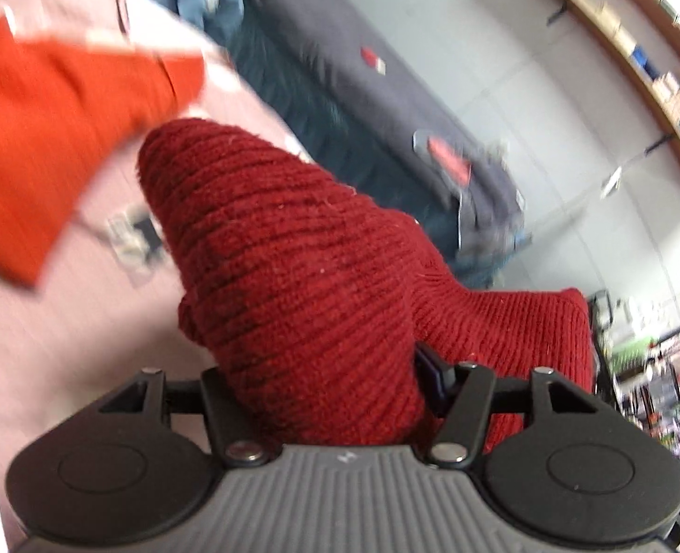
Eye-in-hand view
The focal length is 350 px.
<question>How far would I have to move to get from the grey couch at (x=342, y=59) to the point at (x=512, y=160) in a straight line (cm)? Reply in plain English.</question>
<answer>Between the grey couch at (x=342, y=59) and the point at (x=512, y=160), the distance is 80.7 cm.</answer>
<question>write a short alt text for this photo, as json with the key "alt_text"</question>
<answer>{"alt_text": "a robot gripper holding a dark red knitted item in a room with a tiled floor"}</answer>
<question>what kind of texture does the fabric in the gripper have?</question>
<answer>ribbed knit</answer>
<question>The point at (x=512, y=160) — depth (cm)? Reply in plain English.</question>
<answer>The point at (x=512, y=160) lies at roughly 125.7 cm from the camera.</answer>
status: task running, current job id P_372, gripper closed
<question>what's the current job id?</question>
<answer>the current job id is P_372.</answer>
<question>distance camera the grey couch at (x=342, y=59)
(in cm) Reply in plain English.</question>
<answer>The camera is separated from the grey couch at (x=342, y=59) by 90.1 cm.</answer>
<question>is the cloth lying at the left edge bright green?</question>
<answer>no, it's orange</answer>
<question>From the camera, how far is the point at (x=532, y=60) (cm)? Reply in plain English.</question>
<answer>Looking through the camera, the point at (x=532, y=60) is about 109.6 cm away.</answer>
